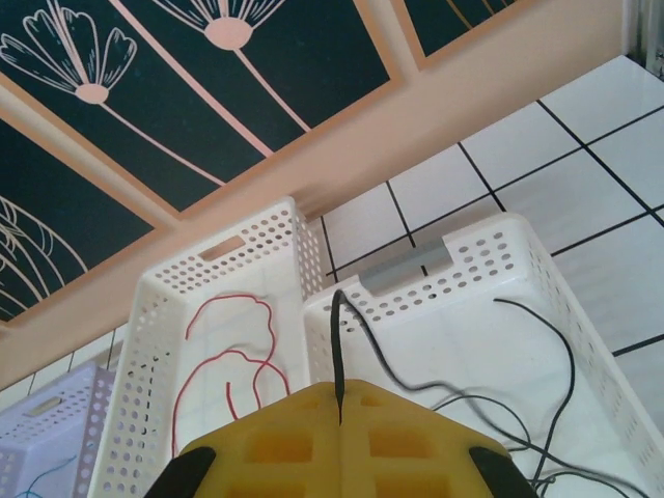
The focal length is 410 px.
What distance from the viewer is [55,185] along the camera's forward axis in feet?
1.534

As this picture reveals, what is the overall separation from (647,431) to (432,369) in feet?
0.563

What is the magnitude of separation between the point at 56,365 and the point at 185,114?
0.536 metres

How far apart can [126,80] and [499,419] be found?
0.458 m

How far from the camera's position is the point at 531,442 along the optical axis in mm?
305

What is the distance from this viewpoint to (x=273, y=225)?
505 millimetres

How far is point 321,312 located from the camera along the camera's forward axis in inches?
15.09

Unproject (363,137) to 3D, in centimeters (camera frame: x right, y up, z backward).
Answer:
(3.9, 14.1, -49.9)

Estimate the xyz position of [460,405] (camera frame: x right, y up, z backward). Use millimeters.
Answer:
(108, -128, -343)

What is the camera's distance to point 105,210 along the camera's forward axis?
0.505m

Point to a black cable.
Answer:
(334, 342)

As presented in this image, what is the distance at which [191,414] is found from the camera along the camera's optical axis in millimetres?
486

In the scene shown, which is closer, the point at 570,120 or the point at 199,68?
the point at 199,68

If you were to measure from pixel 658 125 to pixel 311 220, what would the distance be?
15.76 inches

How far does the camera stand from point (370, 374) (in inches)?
15.57

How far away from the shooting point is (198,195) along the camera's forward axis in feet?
1.693

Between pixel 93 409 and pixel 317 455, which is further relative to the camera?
pixel 93 409

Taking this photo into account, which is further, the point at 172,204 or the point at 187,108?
the point at 172,204
